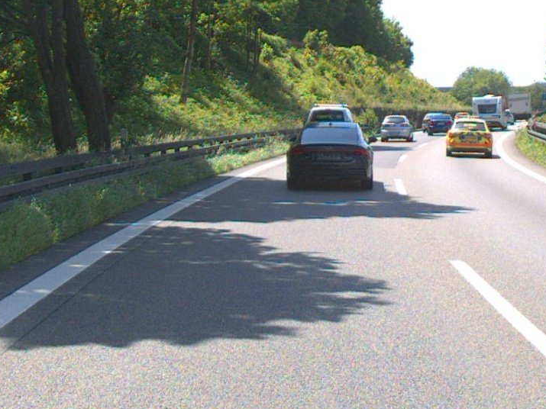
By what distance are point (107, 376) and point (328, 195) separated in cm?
1740

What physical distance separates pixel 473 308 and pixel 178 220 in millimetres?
8579

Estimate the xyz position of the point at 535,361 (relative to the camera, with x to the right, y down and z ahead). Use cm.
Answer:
(171, 97, 811)

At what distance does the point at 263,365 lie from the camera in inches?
302

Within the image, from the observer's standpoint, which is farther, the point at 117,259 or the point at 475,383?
the point at 117,259

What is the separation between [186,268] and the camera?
1251cm

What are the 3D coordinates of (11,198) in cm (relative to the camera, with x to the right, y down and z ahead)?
(-327, -7, 1554)

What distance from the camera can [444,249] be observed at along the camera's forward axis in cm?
1483

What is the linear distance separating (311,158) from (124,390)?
61.1 ft

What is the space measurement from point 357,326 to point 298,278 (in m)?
2.79

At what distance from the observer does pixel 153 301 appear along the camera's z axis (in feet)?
34.0

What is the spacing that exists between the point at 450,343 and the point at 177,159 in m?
21.5

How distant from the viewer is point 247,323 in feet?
30.7

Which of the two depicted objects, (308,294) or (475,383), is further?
(308,294)

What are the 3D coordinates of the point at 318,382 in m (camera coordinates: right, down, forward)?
(0.26, 0.98, 7.22)

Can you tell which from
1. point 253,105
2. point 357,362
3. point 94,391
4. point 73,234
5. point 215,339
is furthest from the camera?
point 253,105

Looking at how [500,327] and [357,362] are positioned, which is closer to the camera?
[357,362]

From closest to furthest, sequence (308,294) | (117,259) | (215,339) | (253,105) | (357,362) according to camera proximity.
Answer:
(357,362)
(215,339)
(308,294)
(117,259)
(253,105)

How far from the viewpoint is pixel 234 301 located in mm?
10532

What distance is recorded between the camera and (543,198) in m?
25.2

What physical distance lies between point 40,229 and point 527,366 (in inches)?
301

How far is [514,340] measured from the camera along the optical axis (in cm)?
888

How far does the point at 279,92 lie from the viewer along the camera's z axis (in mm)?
79119
